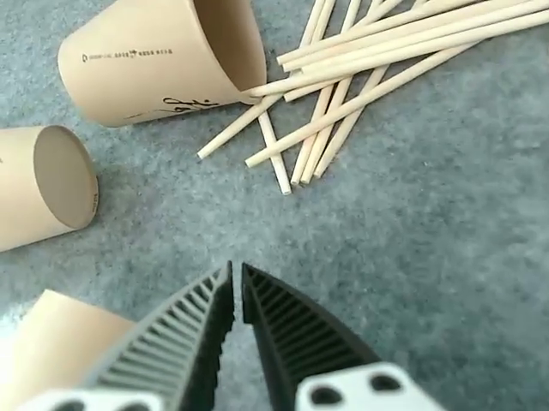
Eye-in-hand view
- Ranking the spot at pixel <284, 128> and the spot at pixel <395, 214> by distance from the camera, which comes out farther?
= spot at pixel <284, 128>
- Under 0.22 m from the camera, the chopsticks near <360, 77>? (yes/no)
= yes
- What's the depth to the spot at pixel <310, 178> (metres)?
= 0.158
- What depth does the camera see the spot at pixel <125, 36> at (metres)?
= 0.150
- does the spot at pixel <264, 180> exceed 0.32 m in distance from the camera
(yes/no)
= no
